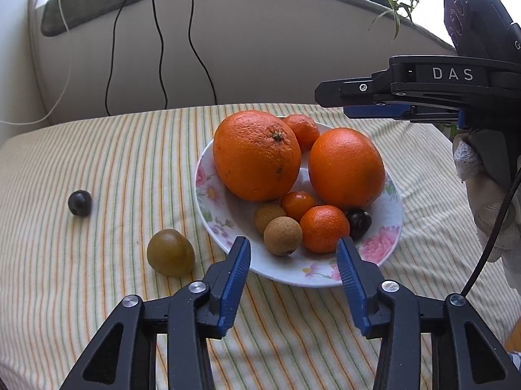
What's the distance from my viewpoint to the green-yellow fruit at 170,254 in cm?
12.7
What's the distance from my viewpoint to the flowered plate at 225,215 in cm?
15.9
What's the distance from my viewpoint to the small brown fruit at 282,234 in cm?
14.2
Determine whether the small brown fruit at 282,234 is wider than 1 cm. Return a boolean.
True
